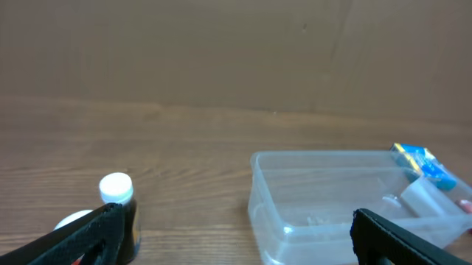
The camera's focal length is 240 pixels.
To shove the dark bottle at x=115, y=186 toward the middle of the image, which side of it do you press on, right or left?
Left.
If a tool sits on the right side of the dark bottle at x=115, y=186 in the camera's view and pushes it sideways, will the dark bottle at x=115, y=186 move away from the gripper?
Yes.
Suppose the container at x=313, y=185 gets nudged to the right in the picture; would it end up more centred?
No.
